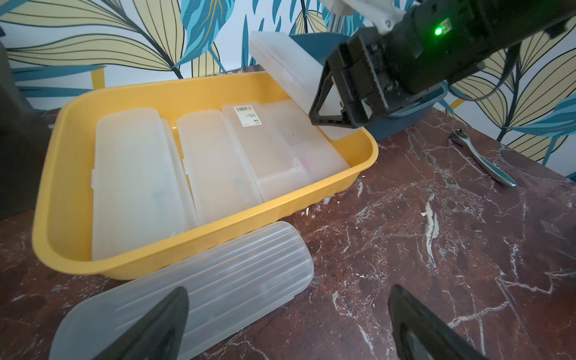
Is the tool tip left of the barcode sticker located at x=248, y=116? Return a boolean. false
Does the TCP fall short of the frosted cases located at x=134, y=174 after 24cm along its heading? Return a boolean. false
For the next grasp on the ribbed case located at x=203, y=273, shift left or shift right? left
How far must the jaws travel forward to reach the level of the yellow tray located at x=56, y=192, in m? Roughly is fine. 0.09m
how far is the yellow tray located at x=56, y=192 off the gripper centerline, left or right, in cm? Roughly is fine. left 20cm
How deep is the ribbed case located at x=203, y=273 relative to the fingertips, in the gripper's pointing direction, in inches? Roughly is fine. 3in
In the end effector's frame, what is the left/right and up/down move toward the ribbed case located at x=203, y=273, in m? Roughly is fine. left 0.08m, down 0.08m
